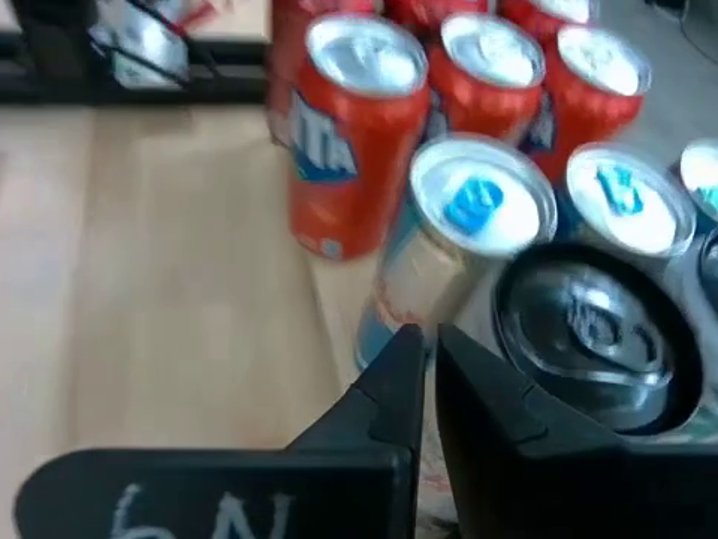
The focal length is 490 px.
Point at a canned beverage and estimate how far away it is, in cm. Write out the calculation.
Location: (597, 69)
Opposite edges: (546, 68), (613, 135)
Size in the image = sqrt((613 - 546)^2 + (135 - 68)^2) = 95 px
Physical size: about 5.1 cm
Depth = focal length * physical size / size in the image = 490 * 5.1 / 95 = 26.3 cm
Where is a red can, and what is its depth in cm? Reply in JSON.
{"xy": [281, 69], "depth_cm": 29.1}
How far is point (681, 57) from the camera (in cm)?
254.3
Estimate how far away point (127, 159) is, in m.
0.368
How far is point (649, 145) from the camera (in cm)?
201.8
